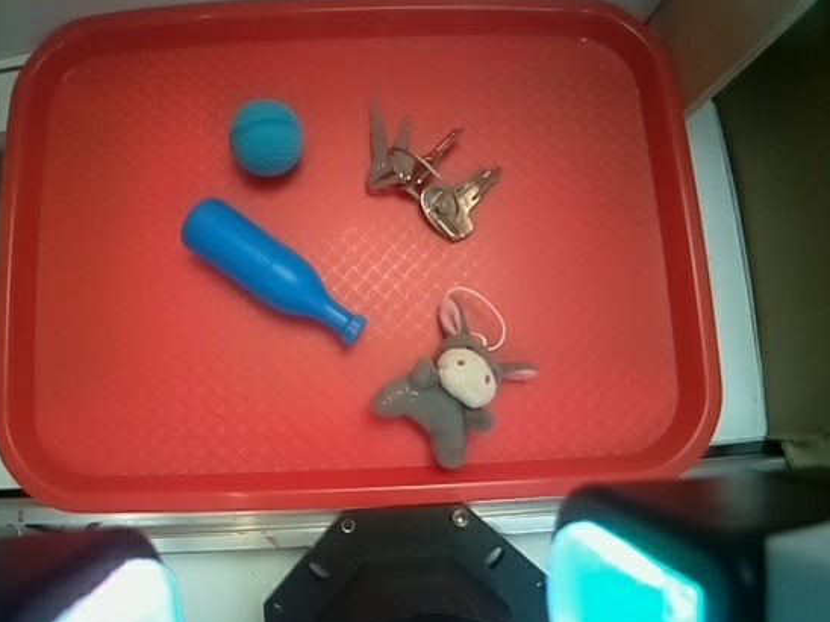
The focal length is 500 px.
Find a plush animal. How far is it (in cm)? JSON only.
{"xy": [450, 388], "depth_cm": 23.8}
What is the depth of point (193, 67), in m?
0.29
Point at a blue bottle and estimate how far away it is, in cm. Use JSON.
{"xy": [265, 271], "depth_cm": 25.4}
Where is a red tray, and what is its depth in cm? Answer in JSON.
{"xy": [38, 262], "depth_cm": 28.2}
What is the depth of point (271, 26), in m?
0.29
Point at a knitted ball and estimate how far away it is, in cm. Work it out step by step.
Position in the image: (265, 136)
Edges: (266, 100), (266, 176)
Span in pixels = 176 - 100 = 76 px
True span ≈ 3.8 cm
Depth = focal length * true span / span in pixels = 500 * 3.8 / 76 = 25.0 cm
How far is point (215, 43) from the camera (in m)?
0.29
